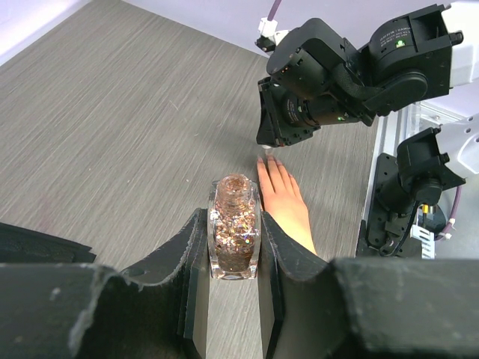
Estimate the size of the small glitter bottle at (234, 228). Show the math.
True size: about 4.3 cm
Endpoints: (234, 174), (234, 279)
Apparent size = 279 - 174 = 105 px
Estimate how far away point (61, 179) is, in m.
0.440
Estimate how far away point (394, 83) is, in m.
0.269
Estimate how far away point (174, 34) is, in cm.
65.6
